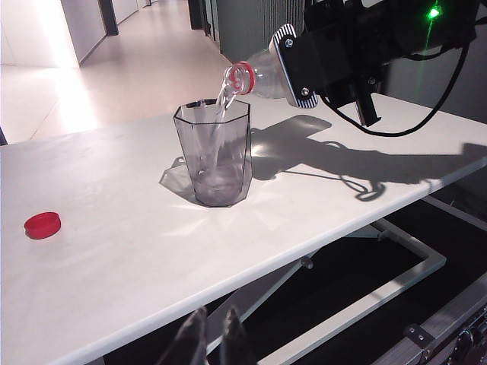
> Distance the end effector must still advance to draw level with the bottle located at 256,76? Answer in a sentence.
In the gripper's forward direction, the gap from the tips to the bottle located at 256,76 measures 298 mm.
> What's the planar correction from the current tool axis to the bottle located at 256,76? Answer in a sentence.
For a straight-on approach to the bottle located at 256,76, shift the end effector 13 mm to the right and 4 mm up.
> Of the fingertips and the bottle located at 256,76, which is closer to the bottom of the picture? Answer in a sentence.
The fingertips are nearer the bottom of the picture than the bottle located at 256,76.
